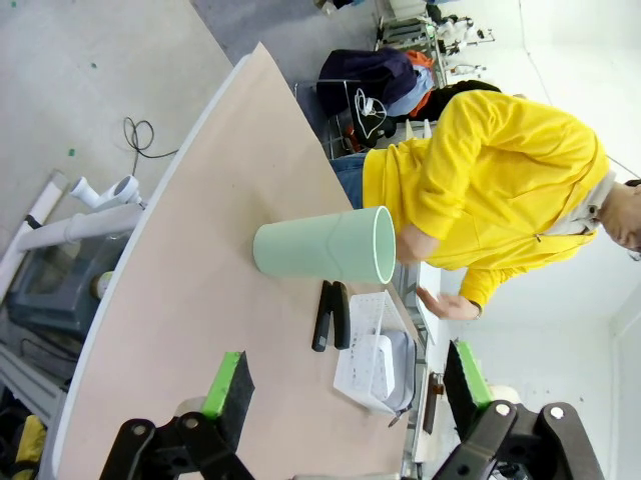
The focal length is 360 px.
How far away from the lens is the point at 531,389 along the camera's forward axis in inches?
125.09

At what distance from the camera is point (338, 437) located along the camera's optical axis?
65.5 centimetres

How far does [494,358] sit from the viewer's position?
3.54 meters

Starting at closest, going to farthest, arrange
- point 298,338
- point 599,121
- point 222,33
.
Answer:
1. point 298,338
2. point 222,33
3. point 599,121

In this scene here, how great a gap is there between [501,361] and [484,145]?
3.38 meters

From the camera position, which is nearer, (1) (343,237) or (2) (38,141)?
(1) (343,237)

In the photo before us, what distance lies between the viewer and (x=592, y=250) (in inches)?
93.25

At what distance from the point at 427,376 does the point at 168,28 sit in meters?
2.34

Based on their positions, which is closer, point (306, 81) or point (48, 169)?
point (48, 169)

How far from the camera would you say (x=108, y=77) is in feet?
3.40

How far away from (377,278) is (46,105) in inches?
45.94

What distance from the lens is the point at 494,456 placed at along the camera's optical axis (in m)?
0.08

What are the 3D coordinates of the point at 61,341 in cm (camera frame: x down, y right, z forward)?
(25.3, -80.5, 86.8)

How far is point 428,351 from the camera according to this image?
213.5 centimetres

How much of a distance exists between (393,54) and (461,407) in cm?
240.4

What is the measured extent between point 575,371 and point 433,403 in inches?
81.04

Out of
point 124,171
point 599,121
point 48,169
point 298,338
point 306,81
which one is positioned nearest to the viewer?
point 298,338

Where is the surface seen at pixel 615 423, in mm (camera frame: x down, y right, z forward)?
(1656, 2874, 2508)

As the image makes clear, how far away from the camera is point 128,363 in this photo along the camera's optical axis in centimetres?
27.3

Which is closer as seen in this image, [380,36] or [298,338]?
[298,338]

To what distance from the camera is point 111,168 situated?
1.09 metres

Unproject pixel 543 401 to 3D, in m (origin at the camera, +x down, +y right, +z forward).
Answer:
(1.474, 2.211, 3.053)

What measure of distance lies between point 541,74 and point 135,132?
15.850 ft
